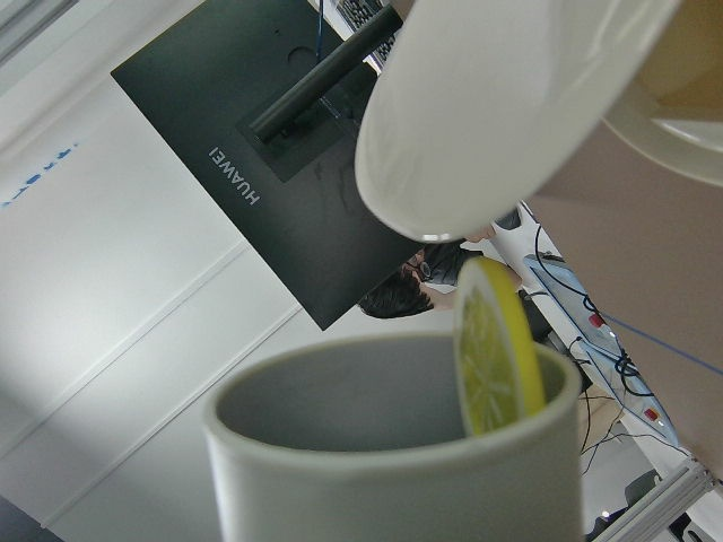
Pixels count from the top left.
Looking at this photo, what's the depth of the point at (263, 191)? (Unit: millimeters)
791
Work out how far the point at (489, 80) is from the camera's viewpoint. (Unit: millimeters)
121
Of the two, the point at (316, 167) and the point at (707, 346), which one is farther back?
point at (316, 167)
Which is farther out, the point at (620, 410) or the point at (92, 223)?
point at (92, 223)
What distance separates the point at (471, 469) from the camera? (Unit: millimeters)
87
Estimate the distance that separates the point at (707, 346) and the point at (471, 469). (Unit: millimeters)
641
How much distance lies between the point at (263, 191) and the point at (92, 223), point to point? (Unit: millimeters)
1979
